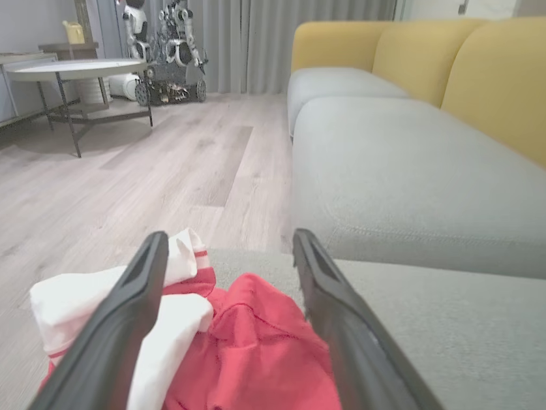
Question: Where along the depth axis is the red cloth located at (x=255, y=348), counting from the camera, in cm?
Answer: 18.7 cm

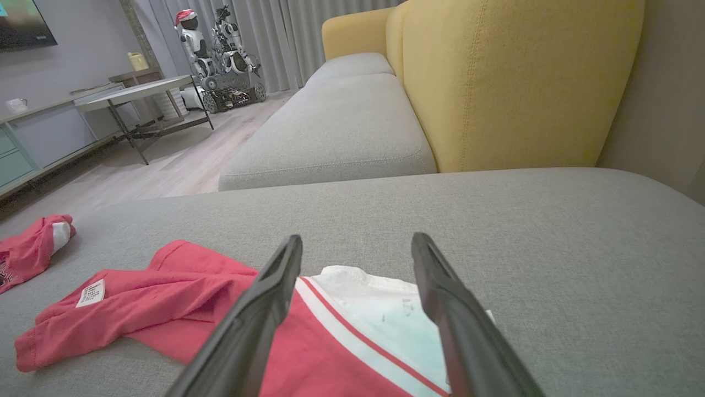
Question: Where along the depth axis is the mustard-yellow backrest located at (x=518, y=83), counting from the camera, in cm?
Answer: 46.3 cm

